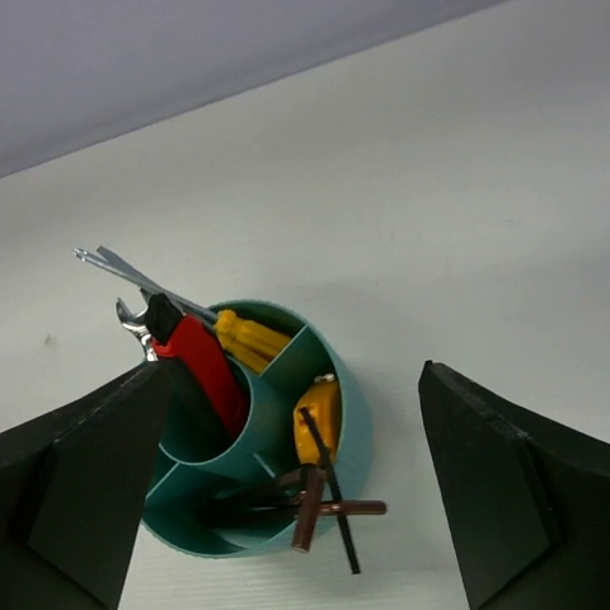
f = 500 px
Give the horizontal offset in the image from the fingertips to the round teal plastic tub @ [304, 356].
right: 0.3 inches
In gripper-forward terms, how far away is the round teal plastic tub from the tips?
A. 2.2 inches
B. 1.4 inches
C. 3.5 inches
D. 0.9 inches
C
